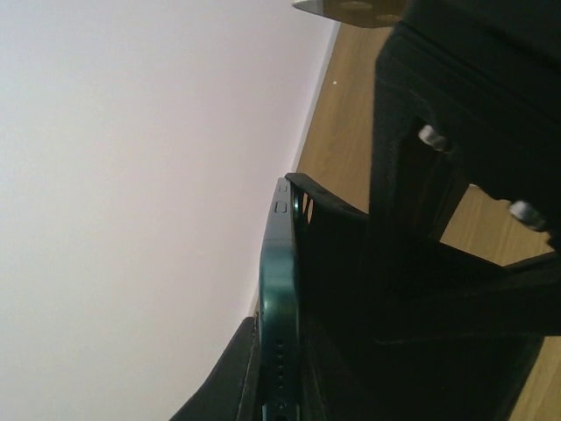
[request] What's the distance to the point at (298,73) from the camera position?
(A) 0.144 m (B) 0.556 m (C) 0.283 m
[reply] B
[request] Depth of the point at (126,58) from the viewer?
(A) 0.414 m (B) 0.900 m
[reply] A
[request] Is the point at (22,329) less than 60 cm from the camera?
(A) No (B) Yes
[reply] B
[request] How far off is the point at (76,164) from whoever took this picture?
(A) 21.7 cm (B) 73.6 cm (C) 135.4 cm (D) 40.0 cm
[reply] D
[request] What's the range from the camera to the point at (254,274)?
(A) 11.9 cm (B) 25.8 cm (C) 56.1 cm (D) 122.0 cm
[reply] C
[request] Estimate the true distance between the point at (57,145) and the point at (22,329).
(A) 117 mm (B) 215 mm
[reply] B
